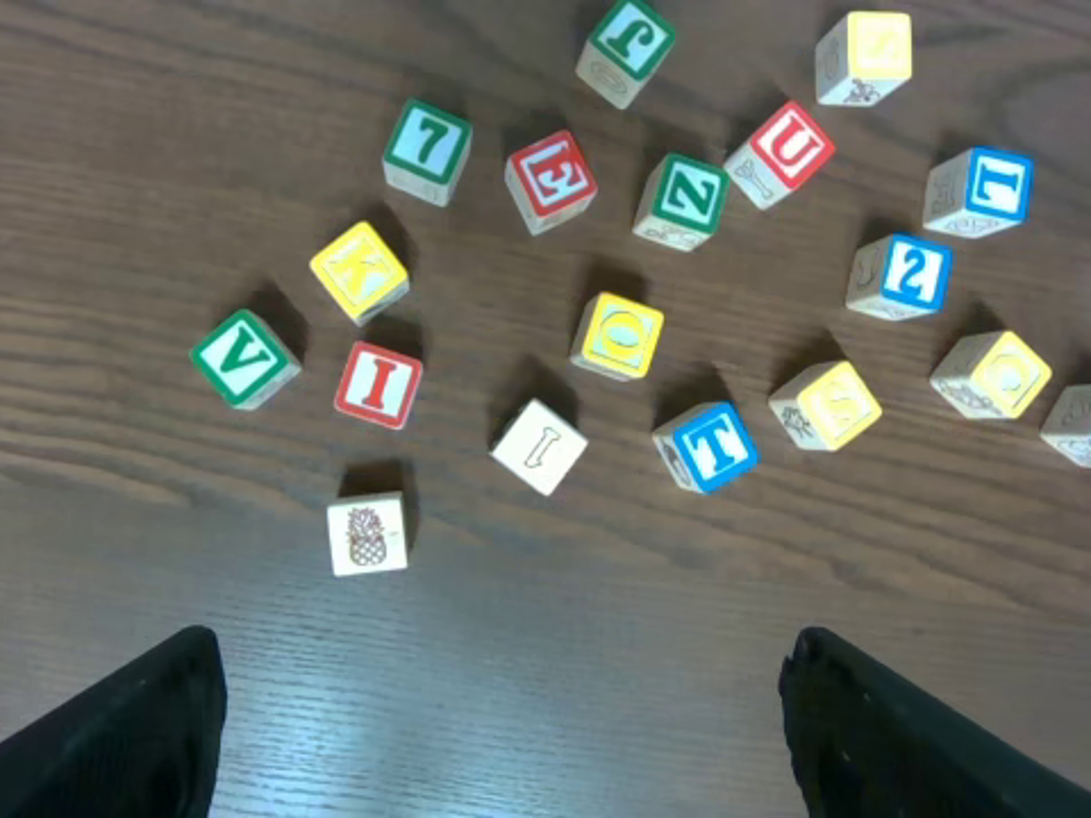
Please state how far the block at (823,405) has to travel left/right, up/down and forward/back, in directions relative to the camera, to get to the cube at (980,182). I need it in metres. Right: 0.076 meters, then up: 0.101 meters, then forward: 0.009 meters.
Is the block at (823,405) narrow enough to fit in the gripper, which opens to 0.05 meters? Yes.
